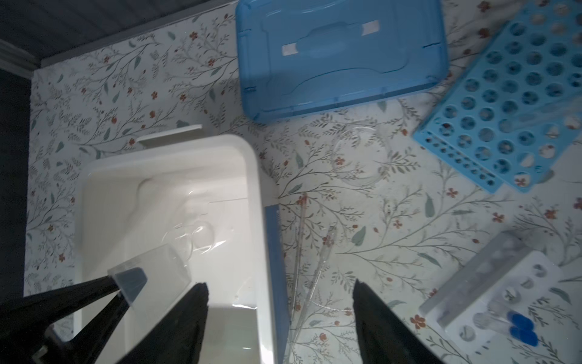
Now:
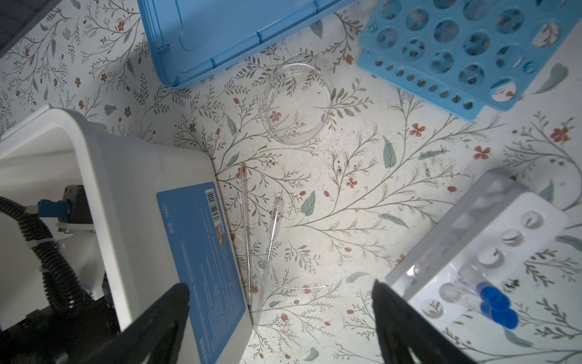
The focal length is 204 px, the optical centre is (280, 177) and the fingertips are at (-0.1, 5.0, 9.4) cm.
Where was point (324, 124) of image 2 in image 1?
[380, 175]
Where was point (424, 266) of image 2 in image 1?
[454, 300]
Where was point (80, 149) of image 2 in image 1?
[251, 169]
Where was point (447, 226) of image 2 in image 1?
[473, 270]
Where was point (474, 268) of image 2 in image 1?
[500, 302]
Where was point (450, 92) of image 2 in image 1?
[478, 171]
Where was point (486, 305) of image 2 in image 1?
[516, 328]
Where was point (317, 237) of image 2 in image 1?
[363, 265]
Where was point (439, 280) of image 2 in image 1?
[473, 310]
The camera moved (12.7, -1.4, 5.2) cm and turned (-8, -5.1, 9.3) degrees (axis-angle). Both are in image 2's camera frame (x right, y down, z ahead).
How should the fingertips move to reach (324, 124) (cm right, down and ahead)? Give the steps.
In image 1: (380, 175)
Lens distortion: small
With the camera's turn undone = (380, 175) rotated by (8, 5.1, -9.3) degrees = (401, 127)
Shift in x = 401 - 324 = 77 px
Pixels from centre = 401 - 280 = 121 px
Depth = (focal length * move right - pixels from centre * move ahead) / shift = (204 * 12.7 - 121 * 5.2) / 77 = (2590.8 - 629.2) / 77 = 1961.6 / 77 = 25.5 cm
Right of the camera: about 5.5 cm
Down from the camera: about -6.2 cm
From the fingertips = (right, down, depth) - fingertips = (5.5, -6.2, 25.5) - (-0.1, 5.0, 9.4) = (5.6, -11.2, 16.1) cm
Between the fingers? no
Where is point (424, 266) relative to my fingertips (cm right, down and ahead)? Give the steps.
In image 1: (454, 300)
Lens distortion: small
With the camera's turn undone = (454, 300) rotated by (8, 5.1, -9.3) degrees = (491, 242)
Shift in x = 491 - 424 = 67 px
Pixels from centre = 491 - 280 = 211 px
Depth = (focal length * move right - pixels from centre * move ahead) / shift = (204 * 12.7 - 211 * 5.2) / 67 = (2590.8 - 1097.2) / 67 = 1493.6 / 67 = 22.3 cm
Right of the camera: about 15.9 cm
Down from the camera: about 9.1 cm
From the fingertips = (right, down, depth) - fingertips = (15.9, 9.1, 22.3) - (-0.1, 5.0, 9.4) = (16.0, 4.1, 12.9) cm
Between the fingers? no
